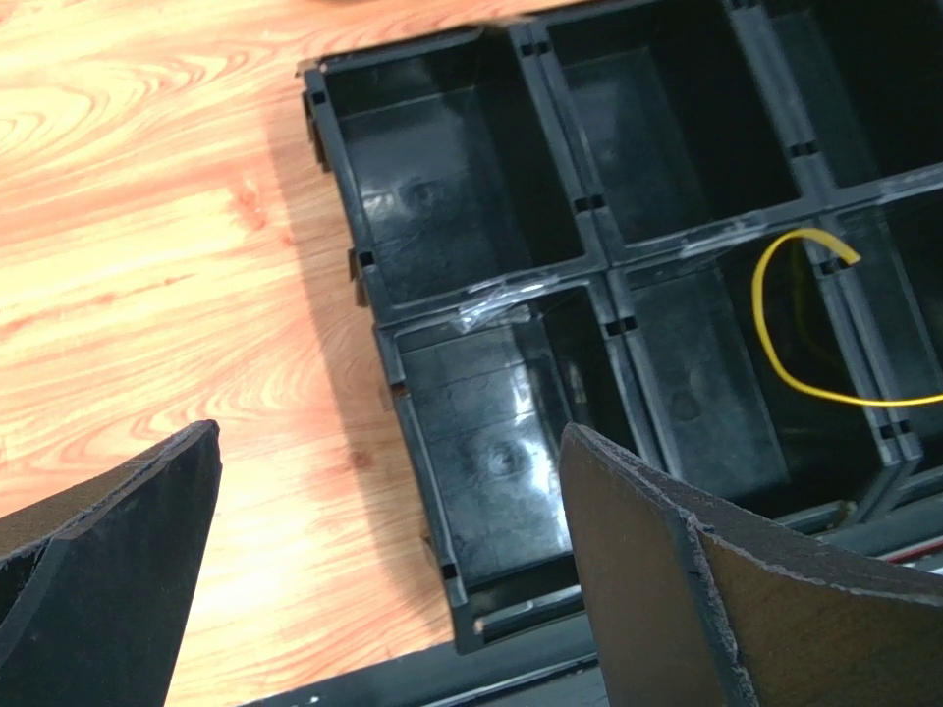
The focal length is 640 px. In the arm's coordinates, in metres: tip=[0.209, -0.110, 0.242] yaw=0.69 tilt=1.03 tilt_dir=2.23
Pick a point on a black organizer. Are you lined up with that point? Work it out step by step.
Black organizer: pixel (578, 153)
Going straight down, the gripper lands at: (373, 449)
Offset right in the image ≈ 0.101 m
Offset up in the image ≈ 0.150 m
Image right, in the arm's axes = (cos(yaw), sin(yaw)) = (cos(0.69), sin(0.69)) = (0.771, 0.637)
Image up, in the arm's axes = (-sin(yaw), cos(yaw)) = (-0.637, 0.771)
Move = offset right * image right + offset up * image up = 0.101 * (0.771, 0.637) + 0.150 * (-0.637, 0.771) = (-0.018, 0.180) m
Target = tip + move = (0.209, -0.110) + (-0.018, 0.180) = (0.191, 0.070) m
Length of the move = sqrt((-0.018)^2 + 0.180^2) = 0.181 m
Lined up (within 0.02 m)? 0.181 >= 0.02, so no
